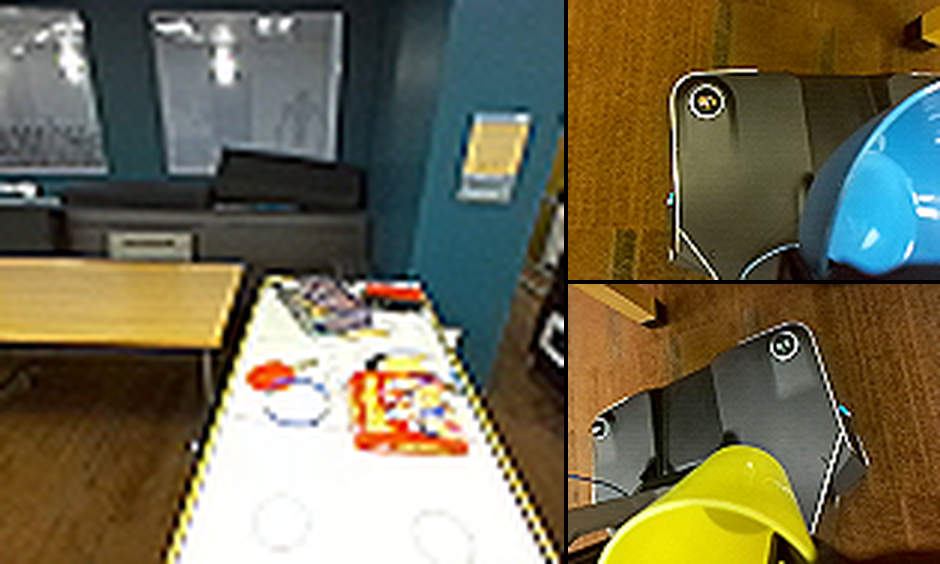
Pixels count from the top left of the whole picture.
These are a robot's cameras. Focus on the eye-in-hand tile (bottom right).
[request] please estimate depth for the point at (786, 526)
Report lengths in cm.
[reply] 9.7 centimetres
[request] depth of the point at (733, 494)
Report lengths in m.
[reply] 0.112 metres
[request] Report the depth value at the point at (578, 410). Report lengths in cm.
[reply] 120.6 centimetres
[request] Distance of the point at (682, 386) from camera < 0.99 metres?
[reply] yes
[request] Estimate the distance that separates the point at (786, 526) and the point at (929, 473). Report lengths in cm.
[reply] 70.5 centimetres
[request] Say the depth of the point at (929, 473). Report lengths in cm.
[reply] 66.0 centimetres
